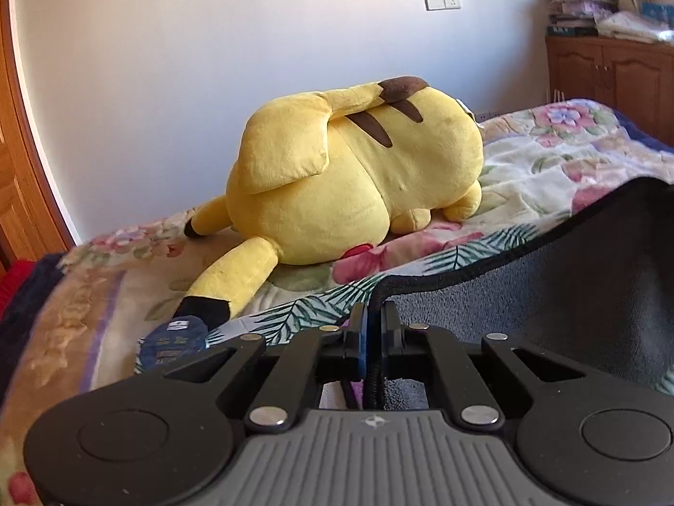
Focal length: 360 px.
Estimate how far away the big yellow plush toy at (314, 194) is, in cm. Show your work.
Actual size ≈ 21.2 cm
Endpoints: (274, 99), (341, 256)
Apparent size = √((341 − 274)² + (256 − 99)²) = 171 px
Depth = focal length × actual size / apparent size = 360 × 21.2 / 171 = 44.6 cm
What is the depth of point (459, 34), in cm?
133.3
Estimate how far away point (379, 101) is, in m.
0.454
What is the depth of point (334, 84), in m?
1.293
